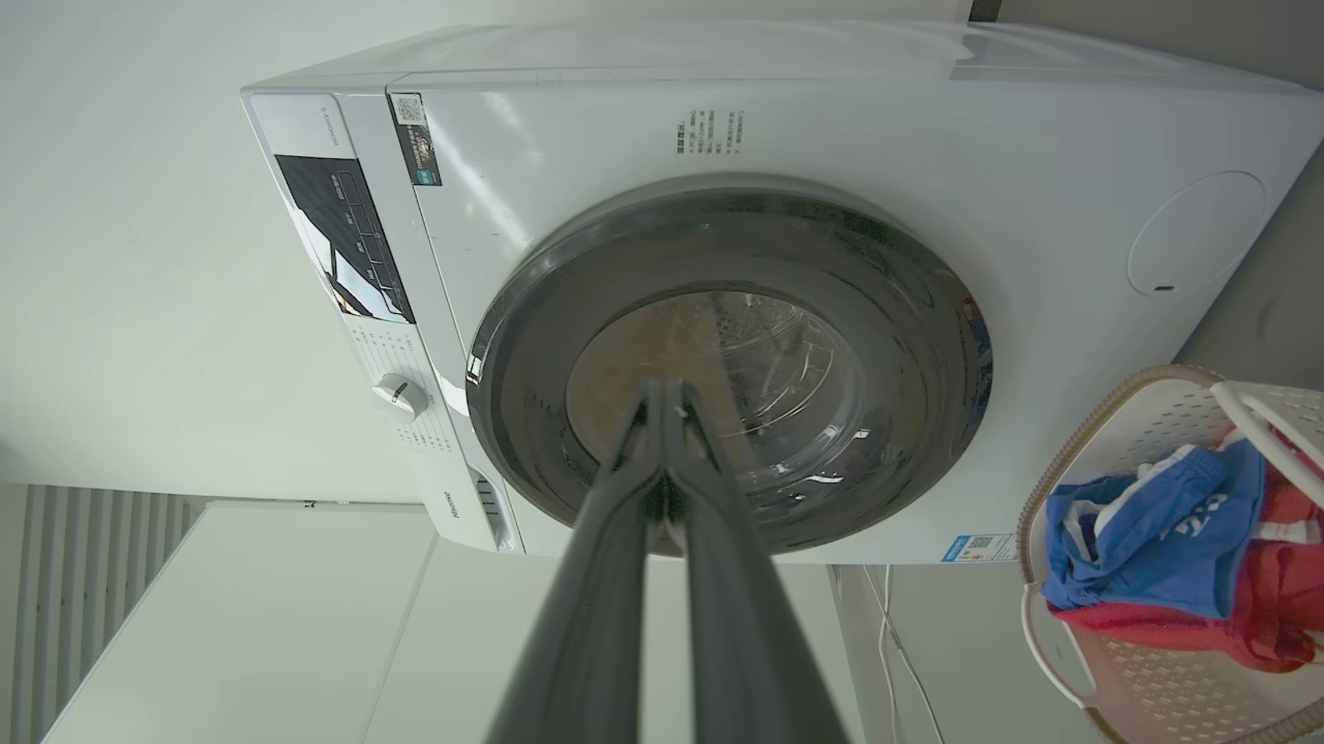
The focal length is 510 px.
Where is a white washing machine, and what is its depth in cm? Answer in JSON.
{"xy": [890, 225], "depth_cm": 35.0}
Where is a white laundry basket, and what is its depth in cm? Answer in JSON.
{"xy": [1155, 695], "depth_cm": 42.4}
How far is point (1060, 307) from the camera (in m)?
0.442
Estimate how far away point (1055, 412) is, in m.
0.521
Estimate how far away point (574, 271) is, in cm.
38.2
